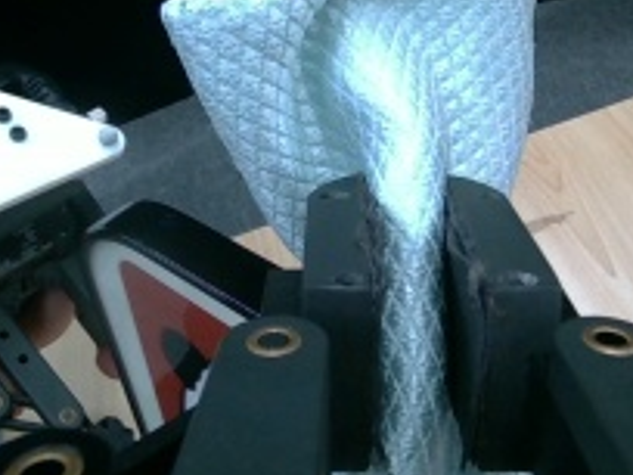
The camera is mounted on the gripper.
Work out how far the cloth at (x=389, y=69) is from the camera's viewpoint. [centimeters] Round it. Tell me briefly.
Along the camera's viewing axis, the cloth at (x=389, y=69) is 10 cm out.
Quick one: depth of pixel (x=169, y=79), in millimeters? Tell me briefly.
Looking through the camera, pixel (x=169, y=79) is about 1273 mm away.
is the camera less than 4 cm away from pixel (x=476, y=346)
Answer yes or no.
no
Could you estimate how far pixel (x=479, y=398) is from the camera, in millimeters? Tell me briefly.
The estimated depth of pixel (x=479, y=398) from the camera is 77 mm.
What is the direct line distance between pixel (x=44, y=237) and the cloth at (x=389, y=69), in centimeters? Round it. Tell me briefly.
The segment joining pixel (x=44, y=237) and the cloth at (x=389, y=69) has a length of 17 cm.
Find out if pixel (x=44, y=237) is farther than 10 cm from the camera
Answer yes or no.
yes
